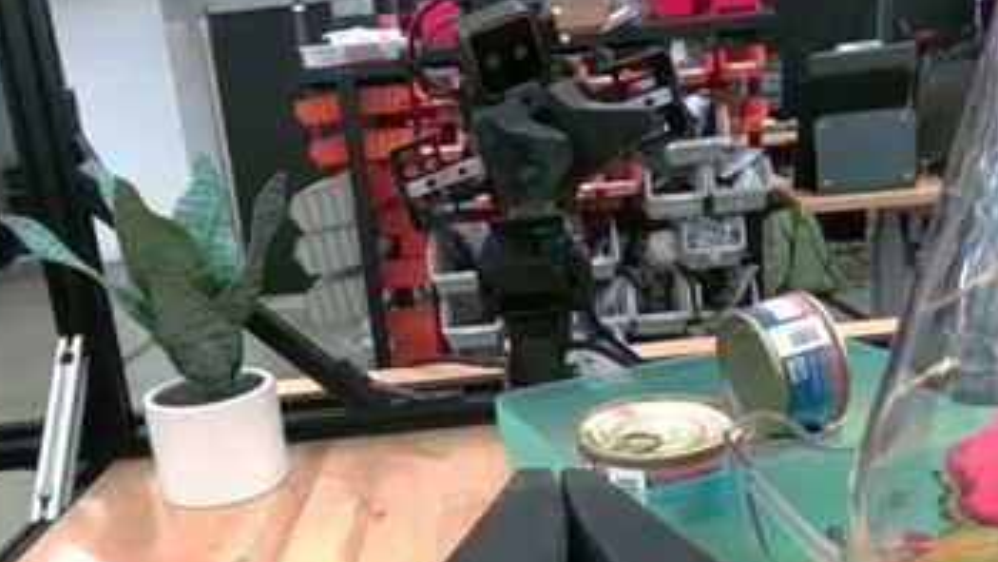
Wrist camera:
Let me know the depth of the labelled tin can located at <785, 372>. By my estimate, the labelled tin can located at <785, 372> is 19.5 inches from the camera.
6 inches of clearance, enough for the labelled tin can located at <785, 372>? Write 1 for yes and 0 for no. 1
